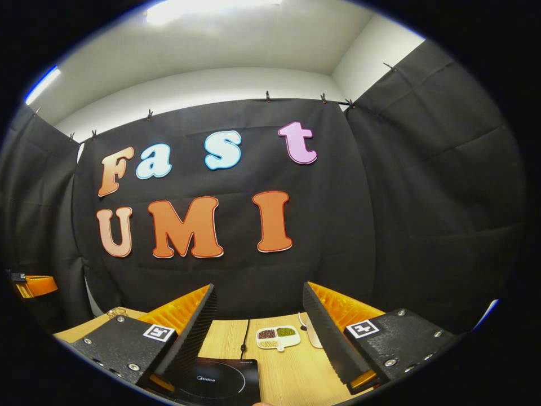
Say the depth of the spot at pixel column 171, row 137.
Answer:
80.4 cm
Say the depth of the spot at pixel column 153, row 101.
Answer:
94.5 cm
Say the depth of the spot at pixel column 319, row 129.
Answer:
96.4 cm
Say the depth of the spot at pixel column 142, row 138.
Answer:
77.5 cm
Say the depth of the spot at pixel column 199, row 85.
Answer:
108.8 cm
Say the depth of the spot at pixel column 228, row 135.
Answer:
85.7 cm
